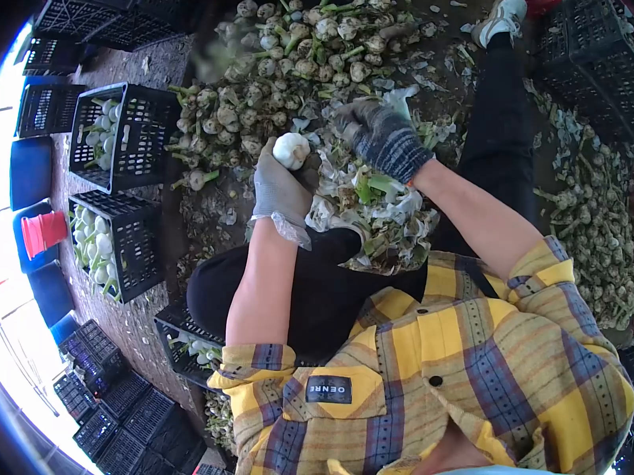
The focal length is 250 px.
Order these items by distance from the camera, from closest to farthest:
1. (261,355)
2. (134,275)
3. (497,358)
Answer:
(497,358), (261,355), (134,275)

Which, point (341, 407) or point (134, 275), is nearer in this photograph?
point (341, 407)

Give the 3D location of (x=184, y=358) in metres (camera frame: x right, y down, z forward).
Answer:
(-0.565, 0.502, 0.820)

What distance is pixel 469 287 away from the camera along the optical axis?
301 mm

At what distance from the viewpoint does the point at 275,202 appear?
0.875 feet

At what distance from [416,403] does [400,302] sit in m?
0.17

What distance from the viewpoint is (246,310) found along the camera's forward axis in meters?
0.27

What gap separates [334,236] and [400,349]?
29.5cm

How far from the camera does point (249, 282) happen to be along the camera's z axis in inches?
10.83

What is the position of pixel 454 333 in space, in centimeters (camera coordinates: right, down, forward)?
(13.4, 9.6, 20.1)

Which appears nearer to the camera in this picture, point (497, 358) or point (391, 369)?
point (497, 358)

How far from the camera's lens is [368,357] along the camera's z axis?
0.23 meters

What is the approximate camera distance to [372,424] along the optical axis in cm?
16.9

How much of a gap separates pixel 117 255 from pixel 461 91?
3.629ft

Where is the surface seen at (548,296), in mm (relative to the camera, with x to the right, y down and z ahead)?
(226, 60, 153)

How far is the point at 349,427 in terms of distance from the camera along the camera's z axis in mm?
168

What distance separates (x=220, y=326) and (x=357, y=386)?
20.6cm

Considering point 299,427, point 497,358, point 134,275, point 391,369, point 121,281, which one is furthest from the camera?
point 134,275

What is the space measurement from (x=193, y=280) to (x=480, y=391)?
35.6 centimetres

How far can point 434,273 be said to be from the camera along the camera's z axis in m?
0.34

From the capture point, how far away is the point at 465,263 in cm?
33.6

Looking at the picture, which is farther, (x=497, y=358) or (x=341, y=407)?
(x=341, y=407)

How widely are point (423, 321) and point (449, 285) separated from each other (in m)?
0.11
